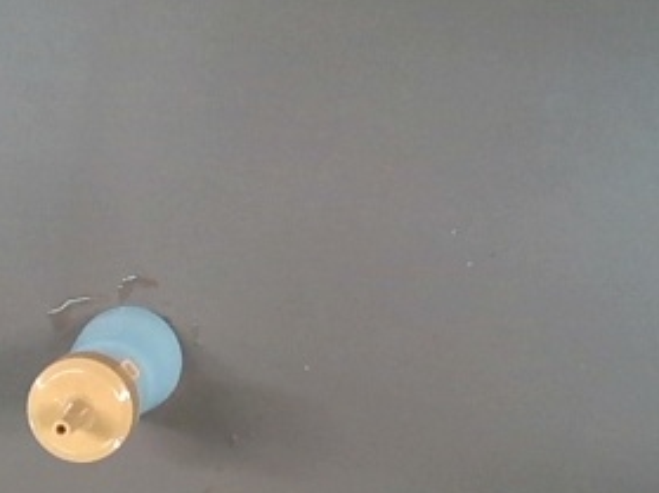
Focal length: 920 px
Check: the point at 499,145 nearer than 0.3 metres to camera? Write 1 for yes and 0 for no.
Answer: 0
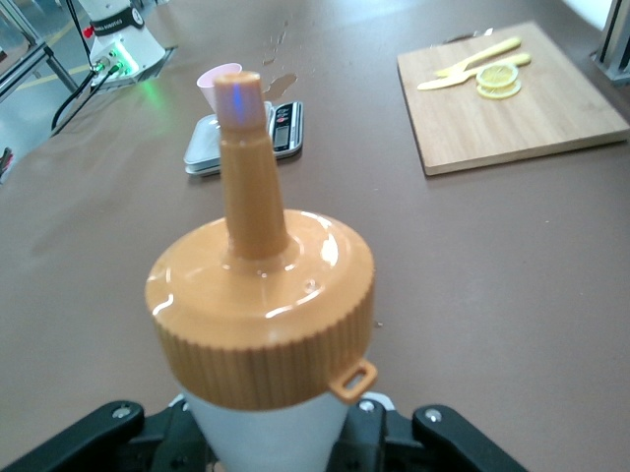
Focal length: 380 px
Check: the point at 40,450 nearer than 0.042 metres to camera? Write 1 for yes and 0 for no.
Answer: 0
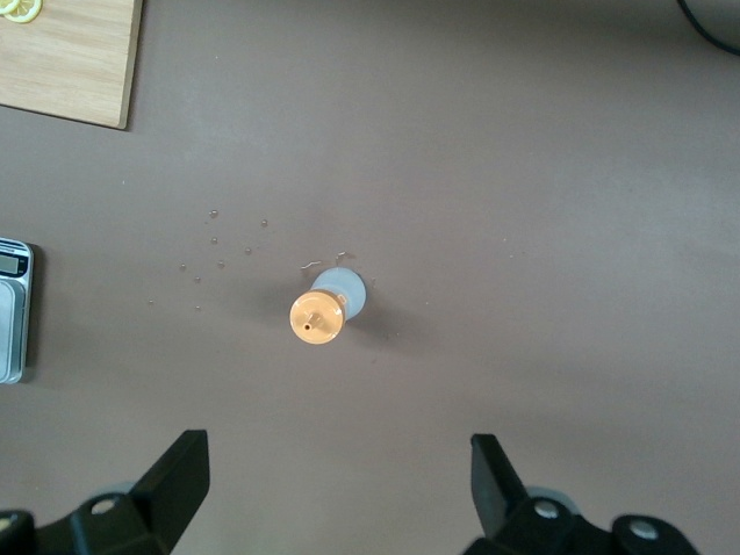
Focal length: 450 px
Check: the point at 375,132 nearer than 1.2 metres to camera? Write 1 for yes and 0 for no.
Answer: 1
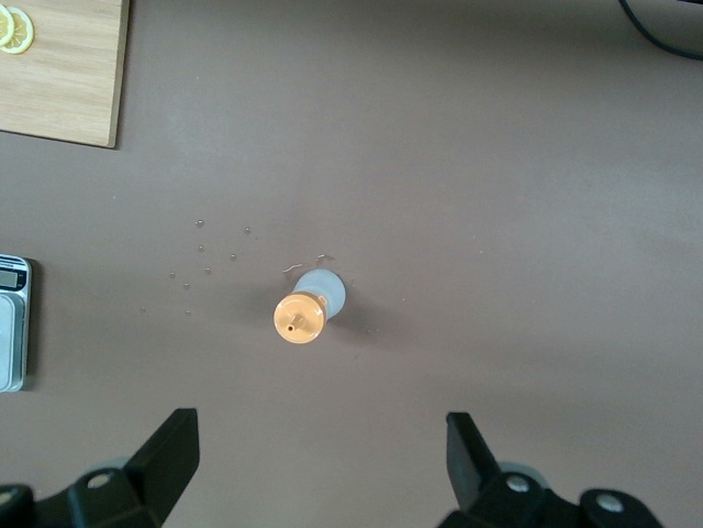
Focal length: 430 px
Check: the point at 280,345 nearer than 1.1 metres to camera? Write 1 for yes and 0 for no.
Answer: 1
